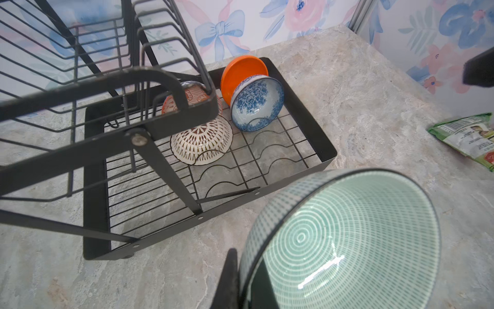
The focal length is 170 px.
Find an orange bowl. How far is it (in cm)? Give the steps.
Position in the image: (246, 66)
Opposite edges: (221, 91), (260, 59)
Apparent size = √((260 − 221)² + (91 − 59)²) = 50 px
Actual size ≈ 10.2 cm
Distance = focal length × actual size ÷ apparent size = 170 × 10.2 ÷ 50 = 34.7 cm
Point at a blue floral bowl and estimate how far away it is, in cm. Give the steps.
Position in the image: (258, 98)
Opposite edges: (232, 103), (283, 103)
Apparent size = 283 − 232 = 51 px
Actual size ≈ 10.8 cm
Distance = focal length × actual size ÷ apparent size = 170 × 10.8 ÷ 51 = 36.0 cm
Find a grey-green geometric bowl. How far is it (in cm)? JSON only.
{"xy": [343, 238], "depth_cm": 12.6}
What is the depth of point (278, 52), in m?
0.544
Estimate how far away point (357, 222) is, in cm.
12.0
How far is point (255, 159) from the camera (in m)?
0.364
